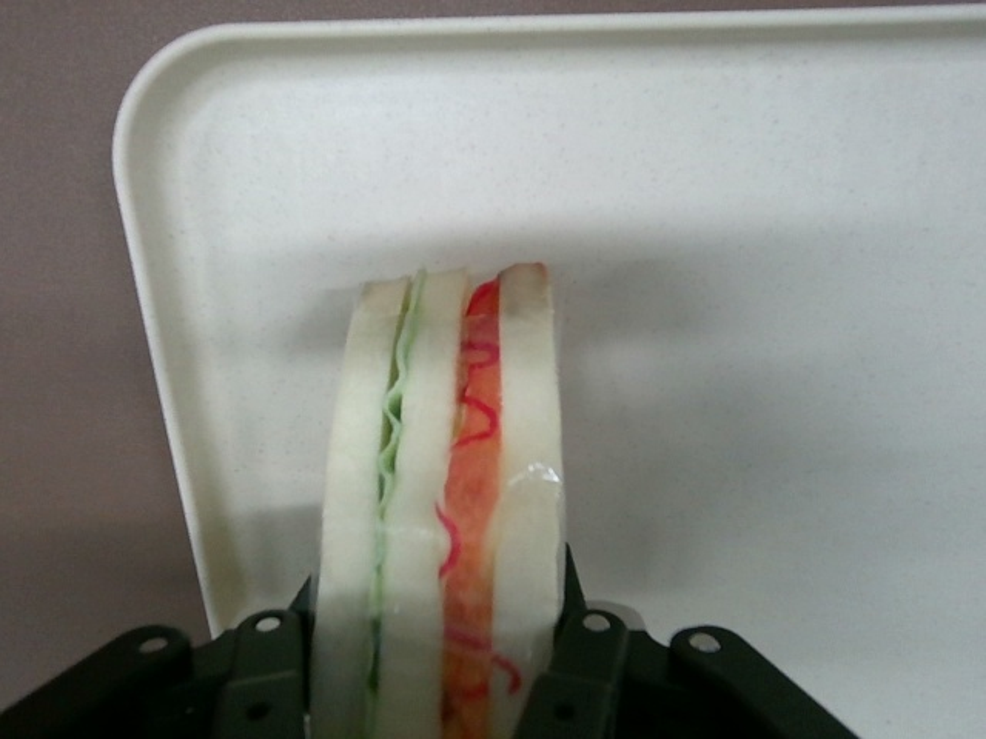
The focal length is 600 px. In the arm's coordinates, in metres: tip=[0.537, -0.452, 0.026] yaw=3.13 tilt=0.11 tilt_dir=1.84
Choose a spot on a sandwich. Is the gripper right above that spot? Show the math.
Sandwich: pixel (438, 493)
Where the gripper would land: (455, 522)
Error right in the image: about 0.000 m
Error up in the image: about 0.043 m
Image right, in the arm's axes = (cos(yaw), sin(yaw)) = (cos(3.13), sin(3.13)) = (-1.000, 0.012)
Image up, in the arm's axes = (-sin(yaw), cos(yaw)) = (-0.012, -1.000)
Move = error right * image right + error up * image up = 0.000 * (-1.000, 0.012) + 0.043 * (-0.012, -1.000) = (-0.001, -0.043) m
New position = tip + move = (0.537, -0.452) + (-0.001, -0.043) = (0.536, -0.495) m
Length of the move = sqrt((-0.001)^2 + (-0.043)^2) = 0.043 m
Lined up (within 0.02 m)? 0.043 >= 0.02, so no
